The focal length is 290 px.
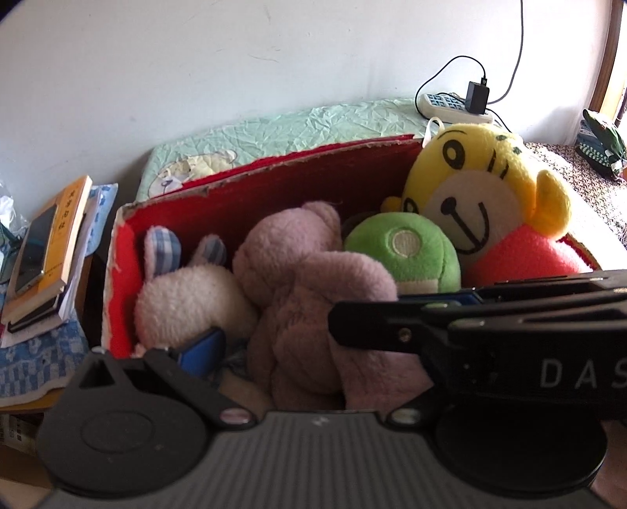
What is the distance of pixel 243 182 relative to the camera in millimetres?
190

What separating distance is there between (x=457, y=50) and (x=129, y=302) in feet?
2.672

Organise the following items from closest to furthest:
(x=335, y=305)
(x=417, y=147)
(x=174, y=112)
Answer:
(x=335, y=305) → (x=417, y=147) → (x=174, y=112)

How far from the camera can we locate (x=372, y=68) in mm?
535

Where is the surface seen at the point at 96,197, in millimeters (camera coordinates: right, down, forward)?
(-410, -113, 401)

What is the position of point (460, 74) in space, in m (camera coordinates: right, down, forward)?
(0.363, -0.491, 0.593)

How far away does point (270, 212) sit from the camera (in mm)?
216

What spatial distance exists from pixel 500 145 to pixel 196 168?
419 mm

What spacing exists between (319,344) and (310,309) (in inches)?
0.67

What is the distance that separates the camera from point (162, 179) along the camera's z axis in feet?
1.343

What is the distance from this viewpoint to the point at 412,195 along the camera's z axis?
7.75 inches

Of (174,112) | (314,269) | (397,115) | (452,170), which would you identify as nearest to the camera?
(314,269)

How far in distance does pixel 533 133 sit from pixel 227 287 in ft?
3.943

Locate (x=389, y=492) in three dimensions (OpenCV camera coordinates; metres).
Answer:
(0.011, 0.039, 0.037)

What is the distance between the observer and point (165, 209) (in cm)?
17.8

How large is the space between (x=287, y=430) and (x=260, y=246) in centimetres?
10.7

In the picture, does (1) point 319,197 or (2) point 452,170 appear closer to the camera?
(2) point 452,170

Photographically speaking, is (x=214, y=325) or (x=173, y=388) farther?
(x=214, y=325)

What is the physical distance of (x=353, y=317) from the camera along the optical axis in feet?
0.341

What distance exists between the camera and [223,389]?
5.20 inches

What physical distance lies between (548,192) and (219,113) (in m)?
0.567

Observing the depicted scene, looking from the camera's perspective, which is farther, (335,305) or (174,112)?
(174,112)

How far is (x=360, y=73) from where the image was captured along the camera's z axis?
0.538 metres
